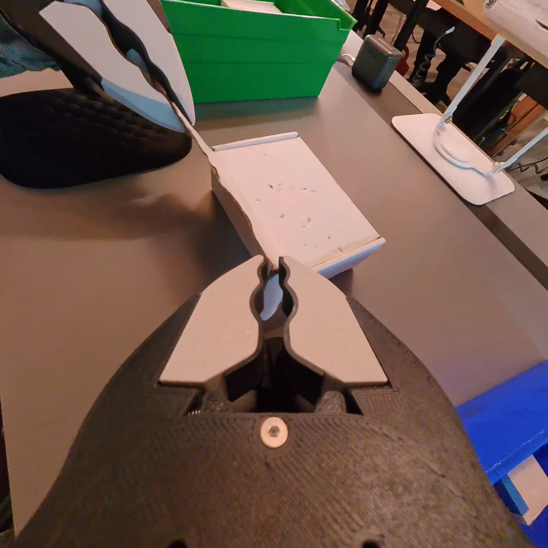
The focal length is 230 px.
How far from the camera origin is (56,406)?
0.152 m

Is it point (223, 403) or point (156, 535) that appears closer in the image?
point (156, 535)

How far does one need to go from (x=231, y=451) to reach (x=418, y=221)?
14.45 inches

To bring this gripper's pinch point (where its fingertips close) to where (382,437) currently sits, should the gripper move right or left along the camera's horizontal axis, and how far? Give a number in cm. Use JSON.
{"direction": "right", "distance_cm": 2.4}

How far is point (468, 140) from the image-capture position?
0.468 m

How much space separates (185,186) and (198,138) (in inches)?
3.49

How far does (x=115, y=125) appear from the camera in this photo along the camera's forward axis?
0.809ft

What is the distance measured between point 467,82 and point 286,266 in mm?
527

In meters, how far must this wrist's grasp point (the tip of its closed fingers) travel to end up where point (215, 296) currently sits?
0.058

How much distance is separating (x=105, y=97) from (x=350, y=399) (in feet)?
1.228

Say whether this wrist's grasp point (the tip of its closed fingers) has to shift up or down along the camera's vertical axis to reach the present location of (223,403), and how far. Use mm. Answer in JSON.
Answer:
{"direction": "down", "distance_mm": 41}

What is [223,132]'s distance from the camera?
12.28 inches

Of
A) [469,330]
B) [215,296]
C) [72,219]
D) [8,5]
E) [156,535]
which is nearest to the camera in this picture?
[156,535]

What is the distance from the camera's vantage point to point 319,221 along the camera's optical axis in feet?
0.670

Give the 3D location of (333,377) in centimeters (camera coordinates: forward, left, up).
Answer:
(6.5, -1.7, -2.9)

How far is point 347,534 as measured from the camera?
38 mm

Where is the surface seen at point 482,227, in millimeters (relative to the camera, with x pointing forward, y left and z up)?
(352, -319, 72)

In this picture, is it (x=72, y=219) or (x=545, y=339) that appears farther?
(x=545, y=339)

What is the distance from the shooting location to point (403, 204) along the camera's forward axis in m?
0.334

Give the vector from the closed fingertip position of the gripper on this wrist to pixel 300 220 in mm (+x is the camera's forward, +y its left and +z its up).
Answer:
(54, -23, 38)

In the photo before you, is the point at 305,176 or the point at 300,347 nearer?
the point at 300,347

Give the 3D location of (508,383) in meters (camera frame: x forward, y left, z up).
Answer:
(0.223, -0.227, -0.106)

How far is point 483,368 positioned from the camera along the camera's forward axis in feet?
0.790

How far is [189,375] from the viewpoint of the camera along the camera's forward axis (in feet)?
0.214

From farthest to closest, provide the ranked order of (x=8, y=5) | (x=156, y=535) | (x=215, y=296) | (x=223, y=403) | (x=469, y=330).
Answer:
(x=469, y=330), (x=8, y=5), (x=215, y=296), (x=223, y=403), (x=156, y=535)

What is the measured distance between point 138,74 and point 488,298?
42.2 cm

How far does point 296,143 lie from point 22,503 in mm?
338
